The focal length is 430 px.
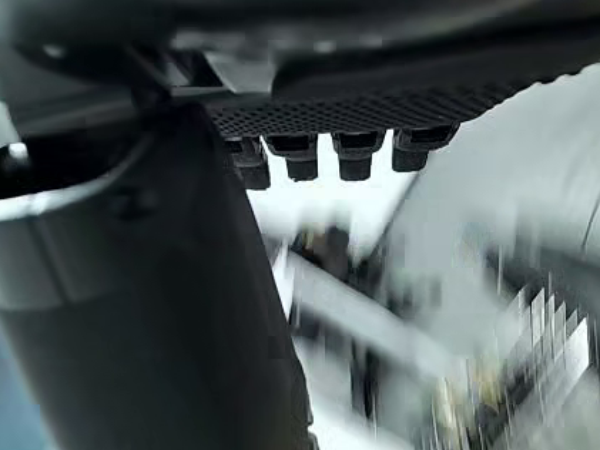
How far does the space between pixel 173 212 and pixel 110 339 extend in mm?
18

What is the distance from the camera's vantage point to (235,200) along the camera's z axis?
0.065 m

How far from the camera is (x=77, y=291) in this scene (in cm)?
5.3

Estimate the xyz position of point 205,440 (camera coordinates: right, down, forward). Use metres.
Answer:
(-0.014, 0.032, 0.063)

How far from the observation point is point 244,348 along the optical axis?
0.213 feet

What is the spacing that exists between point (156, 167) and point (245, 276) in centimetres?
2.1

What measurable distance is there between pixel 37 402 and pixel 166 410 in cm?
1.9

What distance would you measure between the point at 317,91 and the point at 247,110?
16 millimetres

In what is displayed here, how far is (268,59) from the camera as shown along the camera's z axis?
0.053 metres

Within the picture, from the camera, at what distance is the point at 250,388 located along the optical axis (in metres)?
0.067

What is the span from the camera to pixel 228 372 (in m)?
0.063

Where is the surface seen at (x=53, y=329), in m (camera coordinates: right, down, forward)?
(-0.031, 0.013, 0.054)

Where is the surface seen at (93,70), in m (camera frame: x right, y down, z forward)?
(-0.023, -0.017, 0.051)

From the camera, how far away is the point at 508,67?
0.058 metres

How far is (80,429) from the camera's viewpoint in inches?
2.38

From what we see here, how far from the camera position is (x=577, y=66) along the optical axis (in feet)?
0.186
